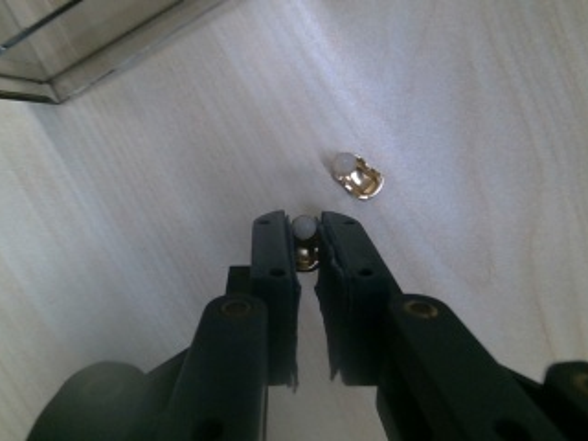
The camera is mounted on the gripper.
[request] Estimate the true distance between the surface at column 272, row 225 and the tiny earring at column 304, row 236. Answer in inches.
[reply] The distance is about 0.5 inches.
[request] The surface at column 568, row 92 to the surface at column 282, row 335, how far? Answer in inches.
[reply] 4.1 inches
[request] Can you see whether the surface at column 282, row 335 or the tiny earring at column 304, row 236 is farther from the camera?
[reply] The tiny earring at column 304, row 236 is farther.
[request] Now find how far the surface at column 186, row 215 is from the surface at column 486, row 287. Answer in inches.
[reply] 3.8 inches or so.
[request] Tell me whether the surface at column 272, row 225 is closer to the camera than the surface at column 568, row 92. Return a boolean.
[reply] true
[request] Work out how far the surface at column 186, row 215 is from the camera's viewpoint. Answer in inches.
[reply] The depth is 4.7 inches.
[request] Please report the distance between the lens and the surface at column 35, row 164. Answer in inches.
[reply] It's roughly 4.5 inches from the lens.
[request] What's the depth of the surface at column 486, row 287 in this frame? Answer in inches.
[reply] Somewhere near 5.0 inches.
